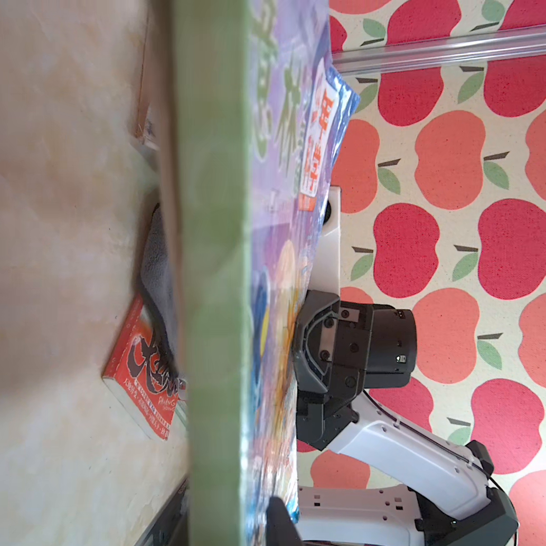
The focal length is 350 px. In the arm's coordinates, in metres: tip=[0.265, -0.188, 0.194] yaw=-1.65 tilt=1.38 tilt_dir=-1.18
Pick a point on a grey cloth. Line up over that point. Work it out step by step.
Grey cloth: pixel (157, 273)
Where the gripper would land: (238, 511)
Error right in the picture ≈ 0.274 m (measured in the arm's xy plane; from this camera angle, the point appears left of the landing spot)
Error up in the picture ≈ 0.088 m
Picture right, in the arm's axes = (cos(yaw), sin(yaw)) = (cos(-1.65), sin(-1.65)) = (-0.079, -0.997)
Picture up, in the arm's axes = (-sin(yaw), cos(yaw)) = (0.997, -0.079)
Move = error right × picture right + error up × picture up = 0.274 × (-0.079, -0.997) + 0.088 × (0.997, -0.079) = (0.066, -0.280) m
Goal = tip + move = (0.265, -0.188) + (0.066, -0.280) = (0.331, -0.468) m
Length of the move = √(0.066² + (-0.280)²) = 0.288 m
Already lined up (within 0.02 m)? 0.288 ≥ 0.02, so no
